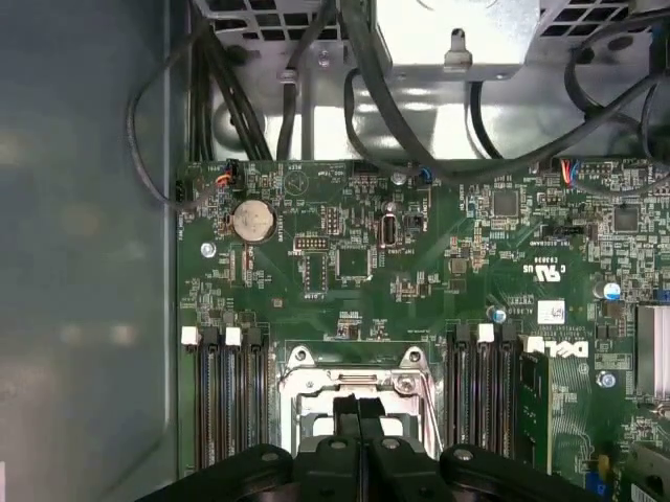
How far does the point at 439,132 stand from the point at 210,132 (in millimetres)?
123

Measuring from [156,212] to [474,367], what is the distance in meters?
0.17

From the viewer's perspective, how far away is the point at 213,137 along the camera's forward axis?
8.90 inches

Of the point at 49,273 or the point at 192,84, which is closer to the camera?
the point at 49,273

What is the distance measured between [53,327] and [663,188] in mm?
265

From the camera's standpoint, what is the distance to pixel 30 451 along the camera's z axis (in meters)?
0.12

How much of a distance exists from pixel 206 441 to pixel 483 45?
210 mm

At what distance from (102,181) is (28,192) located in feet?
0.12

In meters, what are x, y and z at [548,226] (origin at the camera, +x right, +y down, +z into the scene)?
(0.105, -0.015, 0.203)

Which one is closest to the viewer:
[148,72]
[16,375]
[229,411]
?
[16,375]

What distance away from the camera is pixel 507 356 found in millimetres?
199

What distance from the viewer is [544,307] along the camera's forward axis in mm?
203

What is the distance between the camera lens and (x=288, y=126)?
221 millimetres

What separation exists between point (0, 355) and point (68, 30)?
104 mm

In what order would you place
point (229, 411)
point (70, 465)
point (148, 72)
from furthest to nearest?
1. point (229, 411)
2. point (148, 72)
3. point (70, 465)

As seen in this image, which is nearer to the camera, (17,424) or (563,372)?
(17,424)

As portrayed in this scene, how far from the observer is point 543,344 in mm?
184

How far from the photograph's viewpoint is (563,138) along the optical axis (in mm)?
191

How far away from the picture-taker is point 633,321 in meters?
0.20

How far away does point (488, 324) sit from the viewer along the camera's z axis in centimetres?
18.6

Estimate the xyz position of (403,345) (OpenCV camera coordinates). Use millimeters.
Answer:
(34, 45, 206)

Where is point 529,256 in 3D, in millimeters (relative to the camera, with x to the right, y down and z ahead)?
(96, 0, 204)

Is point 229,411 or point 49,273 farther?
point 229,411
